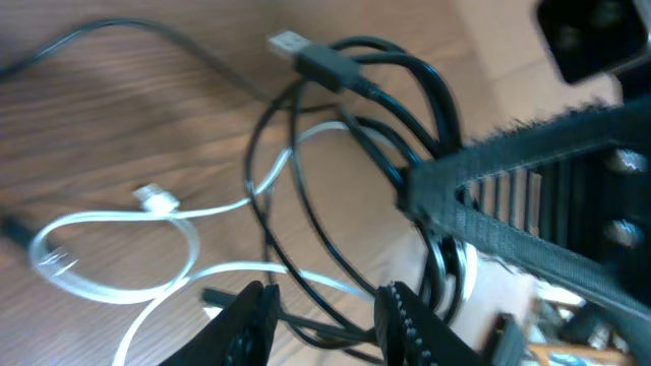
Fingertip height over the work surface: 18.8 cm
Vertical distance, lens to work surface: 26.8 cm
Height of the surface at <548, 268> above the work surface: 22.9 cm
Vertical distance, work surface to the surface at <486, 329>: 0.0 cm
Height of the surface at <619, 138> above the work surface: 25.2 cm
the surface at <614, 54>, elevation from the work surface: 25.4 cm
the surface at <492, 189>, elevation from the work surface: 22.1 cm
